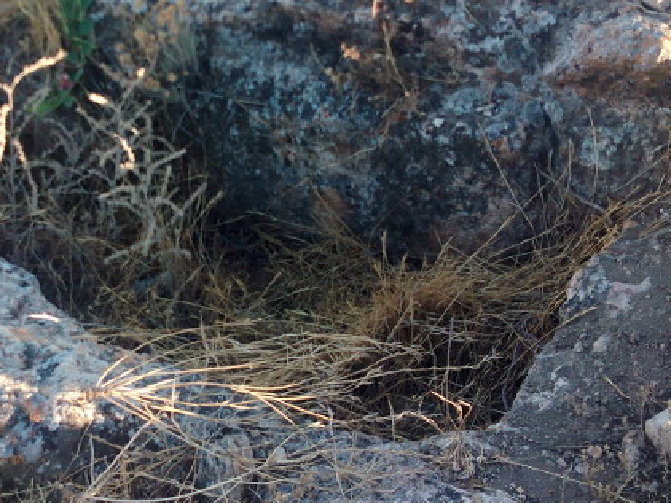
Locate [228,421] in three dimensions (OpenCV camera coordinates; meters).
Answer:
(-0.27, 0.42, 2.28)

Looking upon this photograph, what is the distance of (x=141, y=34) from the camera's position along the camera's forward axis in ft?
9.80

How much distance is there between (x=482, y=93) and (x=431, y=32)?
25 centimetres

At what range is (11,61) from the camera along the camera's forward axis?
3.07 metres

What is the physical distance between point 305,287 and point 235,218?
37 cm

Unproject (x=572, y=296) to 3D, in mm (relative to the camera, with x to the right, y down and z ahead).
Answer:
(630, 119, 2544)

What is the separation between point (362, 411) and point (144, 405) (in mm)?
607

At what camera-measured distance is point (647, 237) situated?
102 inches

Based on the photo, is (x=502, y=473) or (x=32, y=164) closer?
(x=502, y=473)

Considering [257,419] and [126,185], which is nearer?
[257,419]

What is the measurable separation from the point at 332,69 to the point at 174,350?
1063 mm

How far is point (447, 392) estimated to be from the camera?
2521 mm

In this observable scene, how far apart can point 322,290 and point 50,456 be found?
1163mm

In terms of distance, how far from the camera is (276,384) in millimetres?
2460

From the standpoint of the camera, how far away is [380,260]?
3122mm

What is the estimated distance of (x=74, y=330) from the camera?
2.54 m

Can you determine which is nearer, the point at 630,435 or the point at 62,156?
the point at 630,435

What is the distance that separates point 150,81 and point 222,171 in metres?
0.41

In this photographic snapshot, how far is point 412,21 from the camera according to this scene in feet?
9.46

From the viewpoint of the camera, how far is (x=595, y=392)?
229cm

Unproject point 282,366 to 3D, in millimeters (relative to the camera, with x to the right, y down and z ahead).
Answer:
(-149, 319, 2543)
